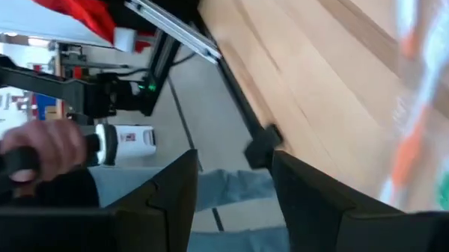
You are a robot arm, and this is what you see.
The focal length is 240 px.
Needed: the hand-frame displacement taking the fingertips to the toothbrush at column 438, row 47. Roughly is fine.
right by 13 cm, up by 4 cm, forward by 6 cm

